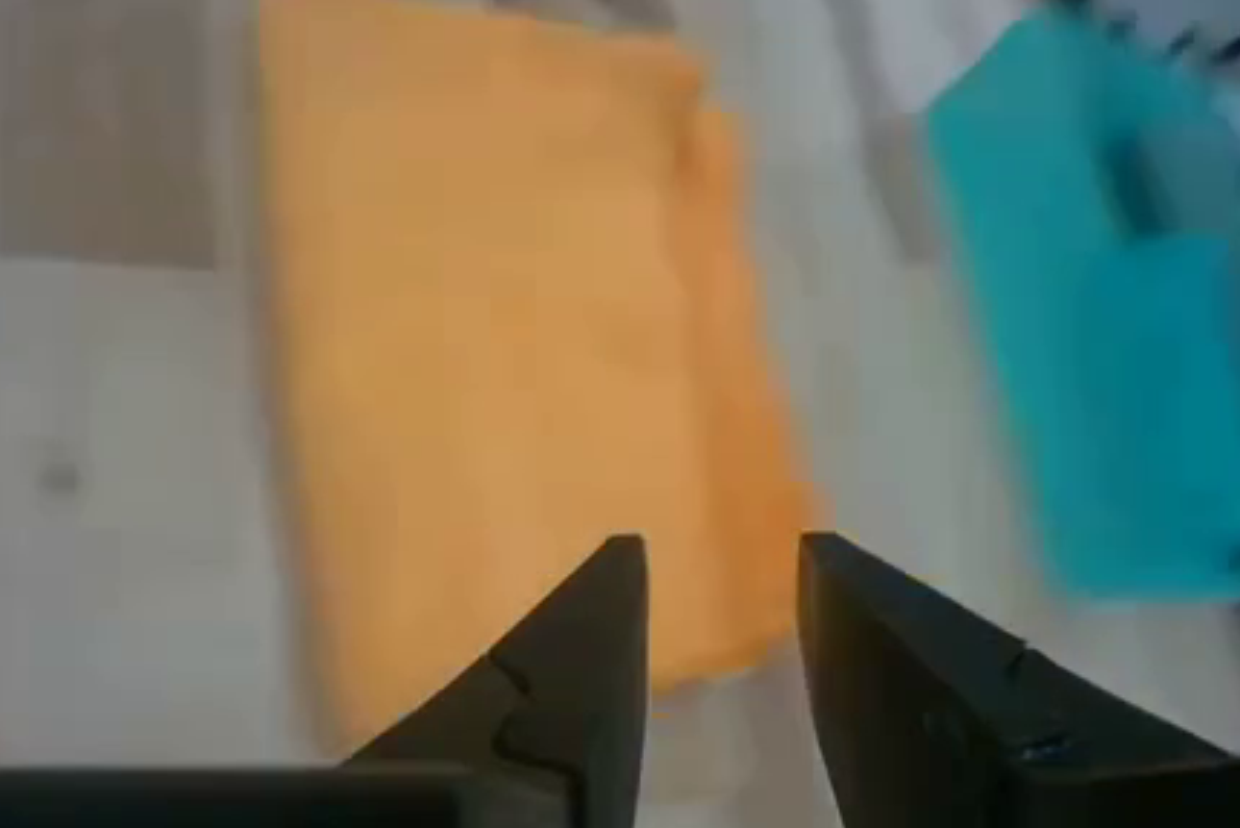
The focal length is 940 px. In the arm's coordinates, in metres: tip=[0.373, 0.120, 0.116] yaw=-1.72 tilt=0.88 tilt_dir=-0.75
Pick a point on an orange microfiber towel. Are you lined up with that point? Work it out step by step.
Orange microfiber towel: pixel (529, 396)
Spot straight below the gripper: (345, 641)
Offset right in the image ~ 0.046 m
Offset up in the image ~ 0.070 m
Image right, in the arm's axes = (cos(yaw), sin(yaw)) = (cos(-1.72), sin(-1.72)) = (-0.149, -0.989)
Image up, in the arm's axes = (-sin(yaw), cos(yaw)) = (0.989, -0.149)
Move = offset right * image right + offset up * image up = 0.046 * (-0.149, -0.989) + 0.070 * (0.989, -0.149) = (0.062, -0.056) m
Goal = tip + move = (0.373, 0.120) + (0.062, -0.056) = (0.435, 0.064) m
Distance to move = sqrt(0.062**2 + (-0.056)**2) = 0.084 m
Lined up (within 0.02 m)? 0.084 >= 0.02, so no
